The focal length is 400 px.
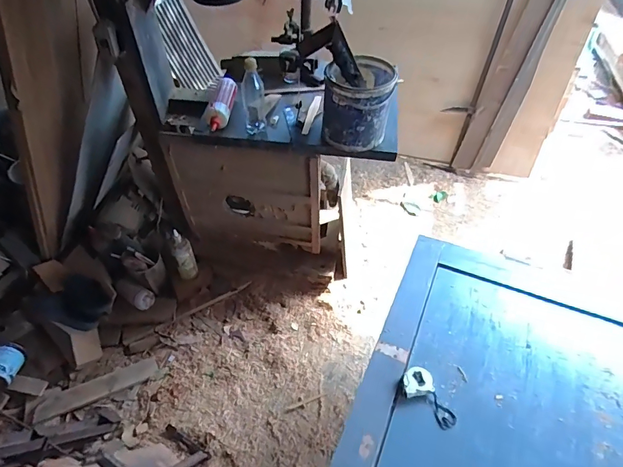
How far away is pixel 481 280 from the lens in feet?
4.267

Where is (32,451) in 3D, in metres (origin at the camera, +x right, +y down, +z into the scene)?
(-0.784, 0.615, 1.038)

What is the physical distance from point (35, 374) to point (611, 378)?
1.884 meters

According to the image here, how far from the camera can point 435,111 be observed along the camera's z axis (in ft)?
7.866

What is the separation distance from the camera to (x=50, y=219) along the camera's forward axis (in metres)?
1.629

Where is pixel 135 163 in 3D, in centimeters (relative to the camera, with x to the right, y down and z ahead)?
(-77.3, -30.5, 166.0)

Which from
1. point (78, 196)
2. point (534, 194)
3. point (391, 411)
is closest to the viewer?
point (391, 411)

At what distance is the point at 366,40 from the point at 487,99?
2.525ft

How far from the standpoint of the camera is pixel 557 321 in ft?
3.947

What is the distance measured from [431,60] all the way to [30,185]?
2.072 metres

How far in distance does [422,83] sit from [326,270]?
1257 mm

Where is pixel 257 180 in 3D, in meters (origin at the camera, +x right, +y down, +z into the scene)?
(-0.205, -0.198, 1.459)

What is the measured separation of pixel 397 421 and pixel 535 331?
49.5 cm

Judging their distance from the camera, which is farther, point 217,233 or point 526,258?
point 217,233

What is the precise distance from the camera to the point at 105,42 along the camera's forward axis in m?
1.095

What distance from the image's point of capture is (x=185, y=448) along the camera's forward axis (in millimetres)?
1333

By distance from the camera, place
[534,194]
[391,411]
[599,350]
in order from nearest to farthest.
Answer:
[391,411] → [599,350] → [534,194]

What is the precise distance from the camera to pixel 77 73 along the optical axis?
1392mm

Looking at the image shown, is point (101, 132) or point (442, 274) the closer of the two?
point (442, 274)

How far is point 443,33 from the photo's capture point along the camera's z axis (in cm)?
217.1

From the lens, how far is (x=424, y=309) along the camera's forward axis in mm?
1187

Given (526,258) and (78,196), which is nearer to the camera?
(526,258)

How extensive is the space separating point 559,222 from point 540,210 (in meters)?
0.109
